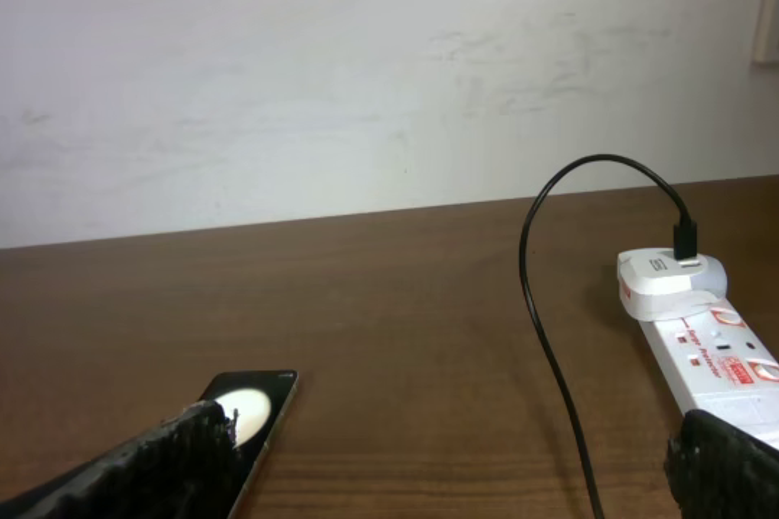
Estimate how far the phone at (253,394) sits to the left or right of the gripper tips.
(A) 15.0 centimetres left
(B) 15.0 centimetres right
A
Could you estimate how far the phone at (253,394) is from the camera?
(A) 112.1 centimetres
(B) 62.0 centimetres
(C) 34.3 centimetres
(D) 202.7 centimetres
C
